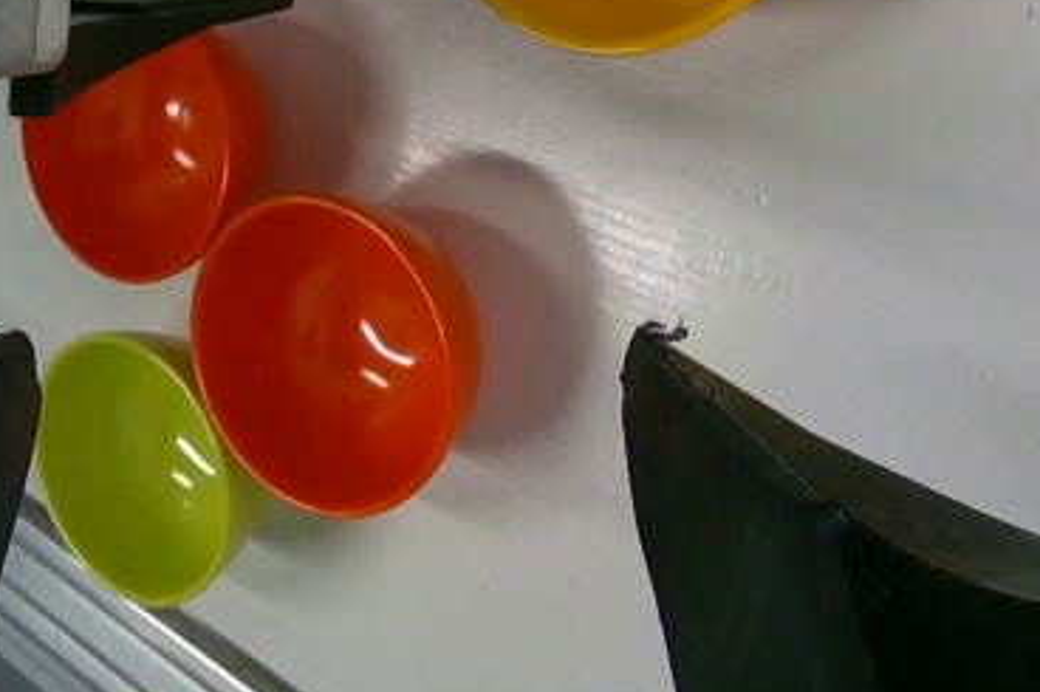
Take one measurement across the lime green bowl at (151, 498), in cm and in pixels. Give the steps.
True size ≈ 11.1 cm
Edge pixels: (74, 342), (199, 592)
Size in pixels = √((199 − 74)² + (592 − 342)²) = 280 px
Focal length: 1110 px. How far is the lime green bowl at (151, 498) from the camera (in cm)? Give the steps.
Distance = focal length × true size / size in pixels = 1110 × 11.1 / 280 = 44.0 cm
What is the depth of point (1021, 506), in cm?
30.6
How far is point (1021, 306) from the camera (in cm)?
29.9
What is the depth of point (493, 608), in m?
0.416
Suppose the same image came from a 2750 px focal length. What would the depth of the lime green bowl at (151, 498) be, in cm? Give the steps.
Distance = focal length × true size / size in pixels = 2750 × 11.1 / 280 = 109.0 cm
